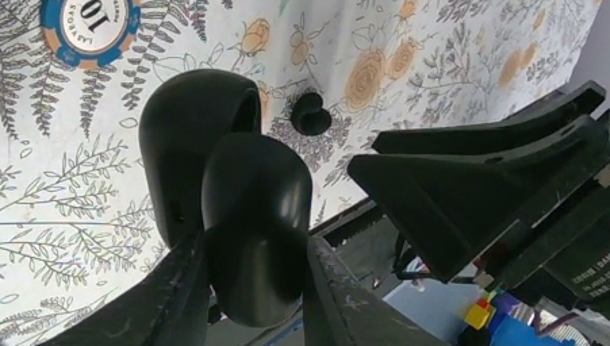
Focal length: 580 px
Quick sanity check: the surface at column 357, row 129 more than 20 centimeters out from the camera? Write 1 for yes and 0 for no.
Answer:
1
What depth would a depth sensor at the camera report for the surface at column 498, row 145 (centimetres)? Digits only.
Answer:
32.1
Straight-line distance, the surface at column 357, row 129 to the surface at column 62, row 27 (centimetres)? Digits only.
Answer:
23.7
What is the distance between the camera and the surface at column 279, row 93 (centimetres)? Digits only.
Answer:
31.7
Find the distance between the surface at column 62, row 27 and the camera. (Unit: centimetres) Digits only.
Answer:
19.8
Compute the depth of the surface at column 552, row 149 in camera coordinates. (Unit: centimetres) Digits only.
Answer:
25.4
What is the distance between the camera and the surface at column 555, row 262 (centimetres)? Digits only.
Answer:
27.6
Give the depth of the surface at column 238, row 14 relative to the camera. (Unit: centimetres) Digits only.
Answer:
26.5
